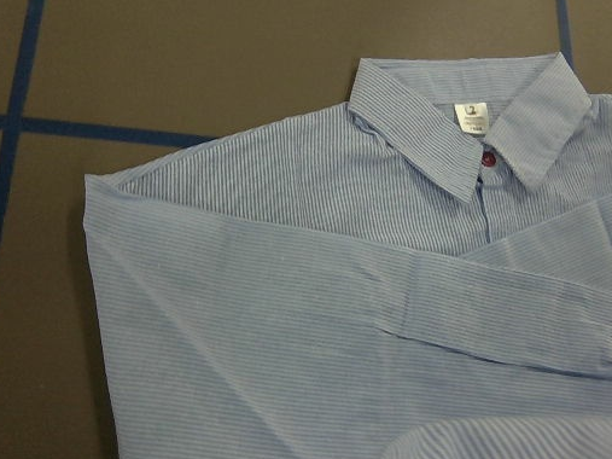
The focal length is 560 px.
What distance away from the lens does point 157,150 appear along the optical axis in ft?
1.217

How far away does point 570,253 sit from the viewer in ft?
1.293

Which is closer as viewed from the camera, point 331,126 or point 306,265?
point 306,265

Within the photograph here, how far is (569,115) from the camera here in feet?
1.351

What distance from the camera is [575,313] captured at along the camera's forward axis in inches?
15.11

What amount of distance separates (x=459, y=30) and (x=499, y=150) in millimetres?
105

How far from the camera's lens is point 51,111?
36.5 cm

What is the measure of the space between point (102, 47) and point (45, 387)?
21.8 centimetres

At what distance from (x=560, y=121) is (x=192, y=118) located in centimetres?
26.9

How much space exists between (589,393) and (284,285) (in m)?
0.220

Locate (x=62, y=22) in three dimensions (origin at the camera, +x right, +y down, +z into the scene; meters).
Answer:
(-0.163, -0.139, 0.380)

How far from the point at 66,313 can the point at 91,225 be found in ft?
0.176

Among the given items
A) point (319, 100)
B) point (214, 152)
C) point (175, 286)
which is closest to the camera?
point (175, 286)

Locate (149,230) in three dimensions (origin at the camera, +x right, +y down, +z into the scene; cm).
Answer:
(-9.5, 0.0, 34.7)

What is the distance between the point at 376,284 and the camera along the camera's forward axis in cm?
36.5

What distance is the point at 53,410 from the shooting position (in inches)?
12.88

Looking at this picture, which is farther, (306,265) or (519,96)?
(519,96)

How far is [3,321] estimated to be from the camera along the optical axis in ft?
1.093

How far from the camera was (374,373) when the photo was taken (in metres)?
0.353

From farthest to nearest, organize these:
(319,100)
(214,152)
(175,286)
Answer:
(319,100)
(214,152)
(175,286)

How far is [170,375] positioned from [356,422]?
0.378 ft

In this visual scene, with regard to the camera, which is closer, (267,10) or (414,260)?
(414,260)

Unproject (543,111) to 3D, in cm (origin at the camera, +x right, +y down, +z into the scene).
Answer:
(17.8, -8.8, 41.1)
